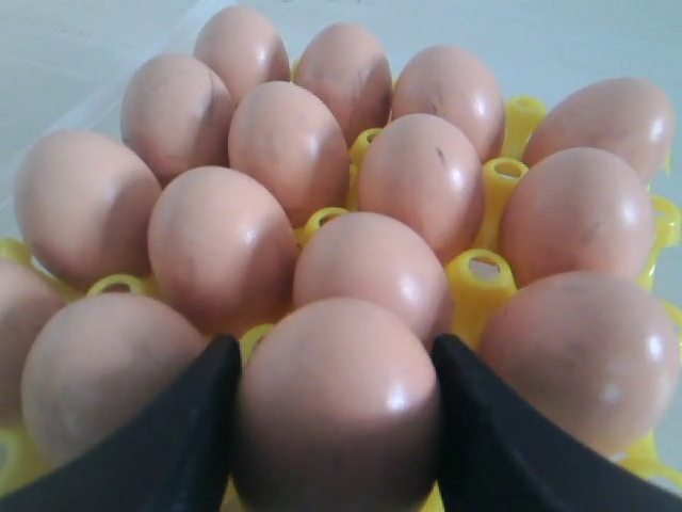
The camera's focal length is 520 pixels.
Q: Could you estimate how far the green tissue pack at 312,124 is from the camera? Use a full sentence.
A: I can't answer that: there isn't a green tissue pack in the photo.
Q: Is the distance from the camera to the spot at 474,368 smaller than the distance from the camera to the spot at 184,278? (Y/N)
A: Y
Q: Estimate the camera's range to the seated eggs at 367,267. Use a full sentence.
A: The seated eggs at 367,267 lies at roughly 119 millimetres from the camera.
